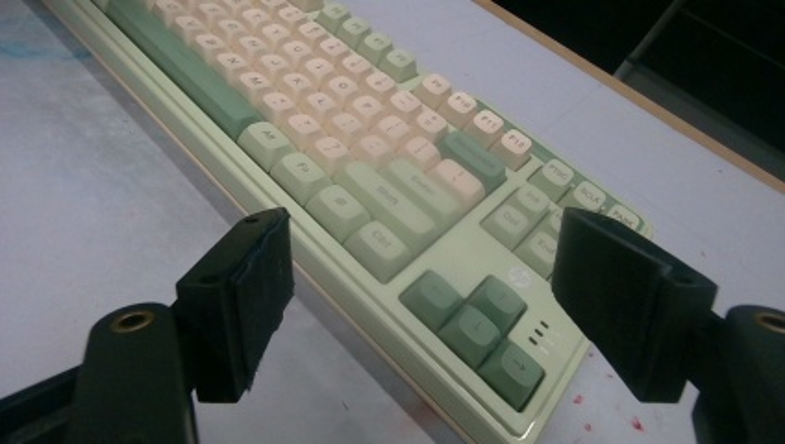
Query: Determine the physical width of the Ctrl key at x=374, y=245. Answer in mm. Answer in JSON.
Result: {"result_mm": 22}
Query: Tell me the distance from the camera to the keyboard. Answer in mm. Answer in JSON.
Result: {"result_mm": 196}
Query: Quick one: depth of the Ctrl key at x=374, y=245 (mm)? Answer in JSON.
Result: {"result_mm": 156}
